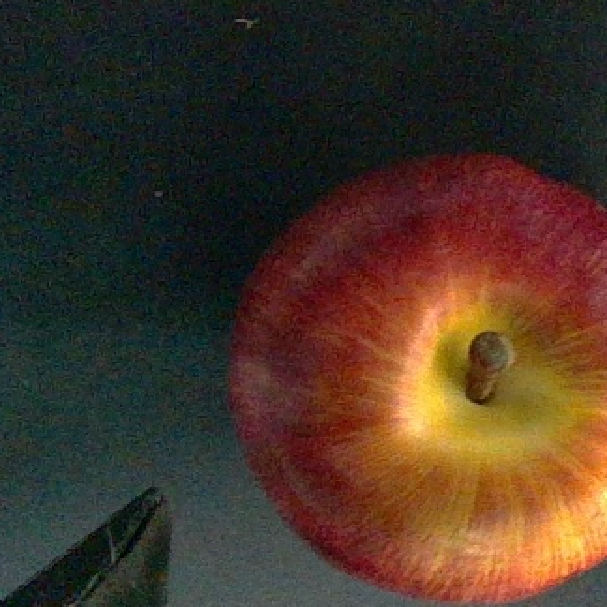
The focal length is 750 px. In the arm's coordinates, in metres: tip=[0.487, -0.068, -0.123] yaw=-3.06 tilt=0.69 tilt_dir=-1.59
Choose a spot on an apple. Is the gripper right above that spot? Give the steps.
Apple: at (463, 377)
Going straight down, the gripper lands at: (466, 517)
Error right in the picture ≈ 0.000 m
Error up in the picture ≈ 0.020 m
Picture right, in the arm's axes = (cos(yaw), sin(yaw)) = (cos(-3.06), sin(-3.06)) = (-0.997, -0.082)
Picture up, in the arm's axes = (-sin(yaw), cos(yaw)) = (0.082, -0.997)
Move = error right × picture right + error up × picture up = 0.000 × (-0.997, -0.082) + 0.020 × (0.082, -0.997) = (0.002, -0.020) m
Goal = tip + move = (0.487, -0.068) + (0.002, -0.020) = (0.489, -0.088) m
Length of the move = √(0.002² + (-0.020)²) = 0.02010 m
Lined up (within 0.02 m)? 0.02010 ≥ 0.02, so no
